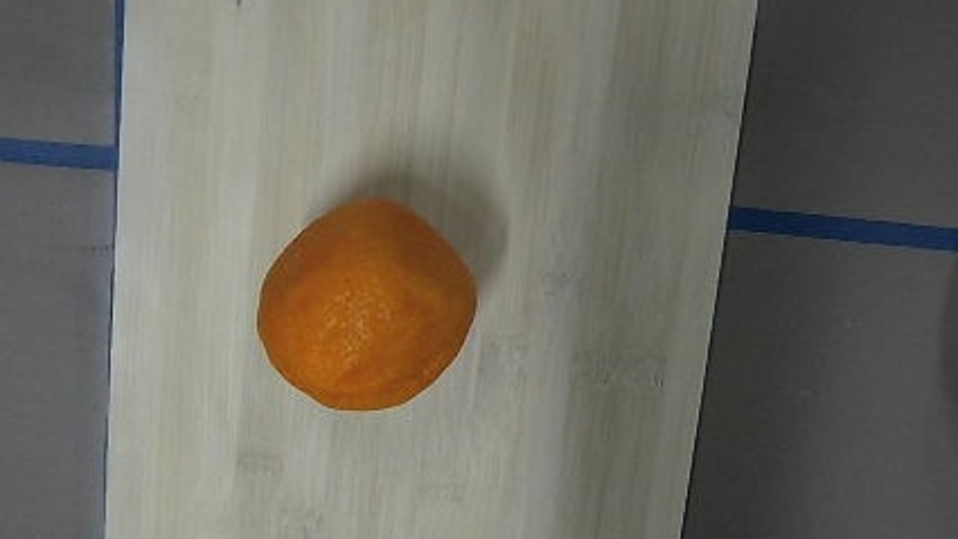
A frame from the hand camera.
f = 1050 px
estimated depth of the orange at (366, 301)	36 centimetres.
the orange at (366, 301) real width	7 centimetres.
